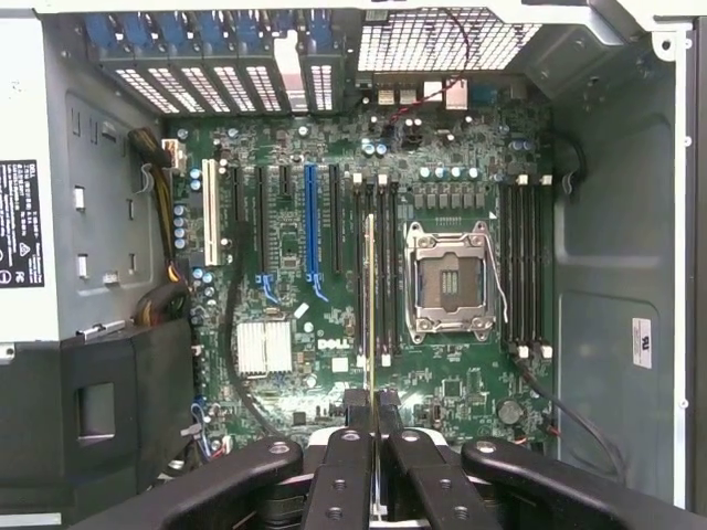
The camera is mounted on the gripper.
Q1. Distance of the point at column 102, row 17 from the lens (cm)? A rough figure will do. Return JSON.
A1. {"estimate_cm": 23}

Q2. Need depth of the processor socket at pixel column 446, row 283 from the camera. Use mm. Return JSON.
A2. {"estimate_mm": 369}

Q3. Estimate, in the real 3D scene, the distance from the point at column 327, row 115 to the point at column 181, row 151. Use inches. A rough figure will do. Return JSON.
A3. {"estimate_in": 5}

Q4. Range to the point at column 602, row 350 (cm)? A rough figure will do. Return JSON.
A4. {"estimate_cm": 31}

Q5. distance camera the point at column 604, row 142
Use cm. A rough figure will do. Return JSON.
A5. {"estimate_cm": 30}

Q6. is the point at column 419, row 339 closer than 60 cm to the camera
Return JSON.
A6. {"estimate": true}

